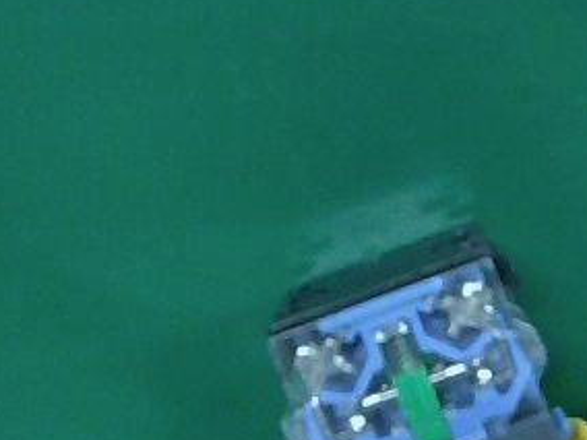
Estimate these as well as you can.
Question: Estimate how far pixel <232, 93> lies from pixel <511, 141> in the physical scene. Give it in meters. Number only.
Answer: 0.043

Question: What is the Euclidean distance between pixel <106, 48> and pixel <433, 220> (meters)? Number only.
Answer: 0.056

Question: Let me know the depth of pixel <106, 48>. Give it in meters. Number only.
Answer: 0.145

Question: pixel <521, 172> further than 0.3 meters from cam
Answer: No.

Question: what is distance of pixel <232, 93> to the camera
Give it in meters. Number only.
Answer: 0.145

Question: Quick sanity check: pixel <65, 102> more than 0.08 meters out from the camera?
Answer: Yes.

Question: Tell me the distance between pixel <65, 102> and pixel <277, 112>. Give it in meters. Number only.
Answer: 0.032

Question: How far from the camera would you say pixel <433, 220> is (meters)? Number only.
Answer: 0.146

